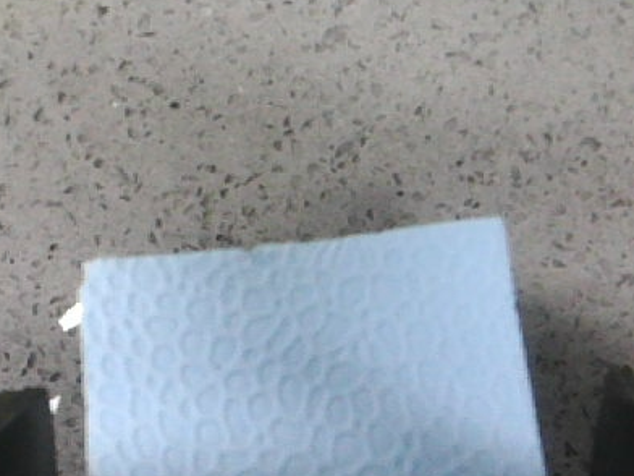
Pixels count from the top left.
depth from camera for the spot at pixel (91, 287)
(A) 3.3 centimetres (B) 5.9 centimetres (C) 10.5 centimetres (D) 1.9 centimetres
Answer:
C
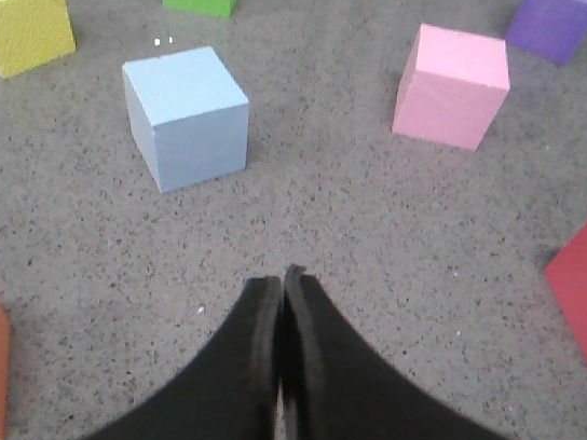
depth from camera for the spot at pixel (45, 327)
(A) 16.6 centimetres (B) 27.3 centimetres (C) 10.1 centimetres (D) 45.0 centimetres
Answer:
B
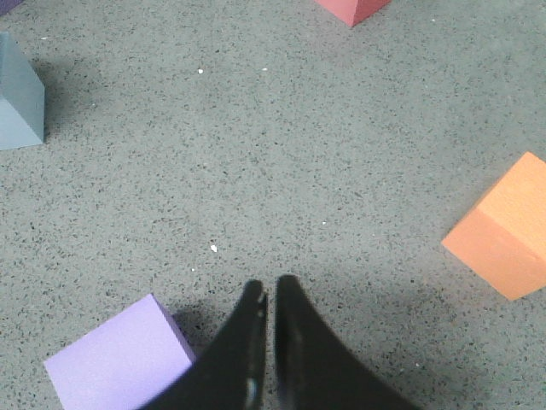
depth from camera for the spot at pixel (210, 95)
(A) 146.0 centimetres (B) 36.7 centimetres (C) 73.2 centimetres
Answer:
B
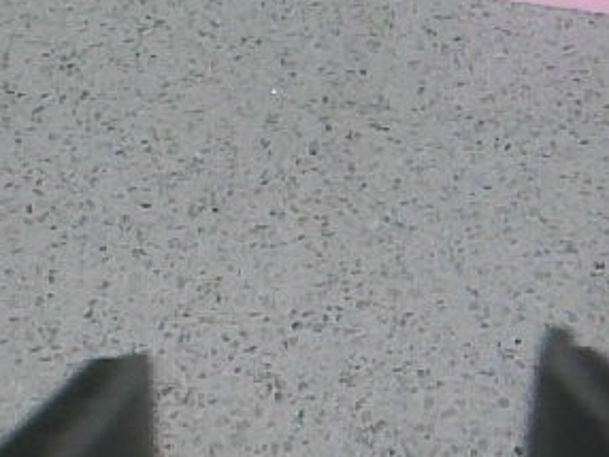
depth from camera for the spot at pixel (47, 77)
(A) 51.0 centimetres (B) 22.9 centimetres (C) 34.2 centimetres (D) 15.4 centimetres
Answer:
C
